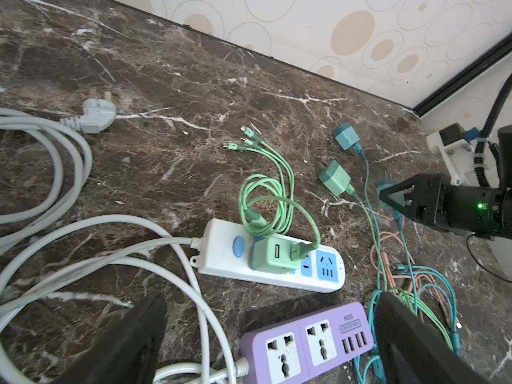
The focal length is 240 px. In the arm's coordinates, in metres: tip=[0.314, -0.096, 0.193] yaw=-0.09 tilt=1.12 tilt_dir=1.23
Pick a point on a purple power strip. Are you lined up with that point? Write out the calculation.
Purple power strip: at (300, 354)
Spot straight below the gripper: (178, 331)
Gap right in the image ≈ 0.119 m
Gap up in the image ≈ -0.018 m
Image right, in the arm's axes = (cos(yaw), sin(yaw)) = (cos(-0.09), sin(-0.09)) = (0.996, -0.090)
Image up, in the arm's axes = (-sin(yaw), cos(yaw)) = (0.090, 0.996)
Move = gap right × image right + gap up × image up = 0.119 × (0.996, -0.090) + (-0.018) × (0.090, 0.996) = (0.117, -0.029) m
New position = tip + move = (0.314, -0.096) + (0.117, -0.029) = (0.431, -0.125) m
Length of the move = √(0.117² + (-0.029)²) = 0.121 m
Lined up (within 0.02 m)? 0.121 ≥ 0.02, so no
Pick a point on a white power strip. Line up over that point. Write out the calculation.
White power strip: at (219, 259)
Spot straight below the gripper: (178, 331)
Gap right in the image ≈ 0.025 m
Gap up in the image ≈ 0.058 m
Image right, in the arm's axes = (cos(yaw), sin(yaw)) = (cos(-0.09), sin(-0.09)) = (0.996, -0.090)
Image up, in the arm's axes = (-sin(yaw), cos(yaw)) = (0.090, 0.996)
Move = gap right × image right + gap up × image up = 0.025 × (0.996, -0.090) + 0.058 × (0.090, 0.996) = (0.030, 0.056) m
New position = tip + move = (0.314, -0.096) + (0.030, 0.056) = (0.344, -0.040) m
Length of the move = √(0.030² + 0.056²) = 0.064 m
Already lined up (within 0.02 m)? 0.064 ≥ 0.02, so no
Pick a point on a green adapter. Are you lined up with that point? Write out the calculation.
Green adapter: at (274, 255)
Spot straight below the gripper: (178, 331)
Gap right in the image ≈ 0.067 m
Gap up in the image ≈ 0.056 m
Image right, in the arm's axes = (cos(yaw), sin(yaw)) = (cos(-0.09), sin(-0.09)) = (0.996, -0.090)
Image up, in the arm's axes = (-sin(yaw), cos(yaw)) = (0.090, 0.996)
Move = gap right × image right + gap up × image up = 0.067 × (0.996, -0.090) + 0.056 × (0.090, 0.996) = (0.072, 0.050) m
New position = tip + move = (0.314, -0.096) + (0.072, 0.050) = (0.386, -0.046) m
Length of the move = √(0.072² + 0.050²) = 0.088 m
Lined up (within 0.02 m)? 0.088 ≥ 0.02, so no
